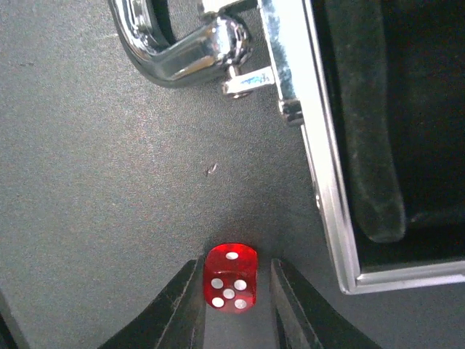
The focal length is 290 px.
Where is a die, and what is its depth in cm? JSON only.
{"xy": [231, 278], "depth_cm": 8.7}
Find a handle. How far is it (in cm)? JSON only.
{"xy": [182, 51], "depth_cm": 6.2}
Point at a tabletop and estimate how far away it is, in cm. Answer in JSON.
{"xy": [87, 182], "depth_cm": 9.7}
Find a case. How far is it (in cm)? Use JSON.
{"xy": [330, 182], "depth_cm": 5.2}
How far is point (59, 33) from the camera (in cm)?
8.3
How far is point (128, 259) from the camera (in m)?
0.105
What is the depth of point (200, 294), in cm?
8.6
